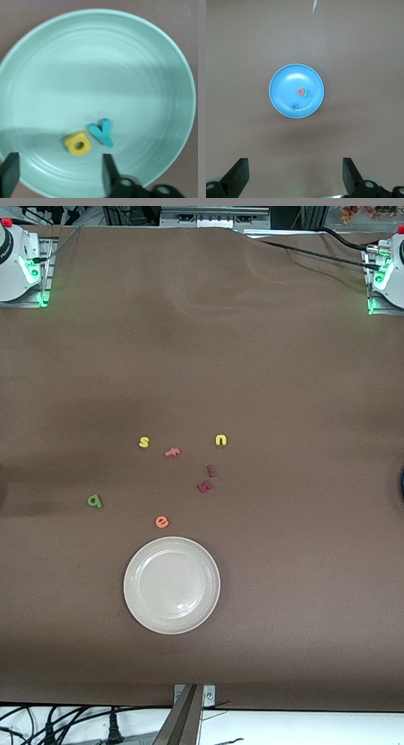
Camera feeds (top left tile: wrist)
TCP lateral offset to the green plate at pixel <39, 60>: Left 22mm
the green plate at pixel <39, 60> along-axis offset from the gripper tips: 30mm
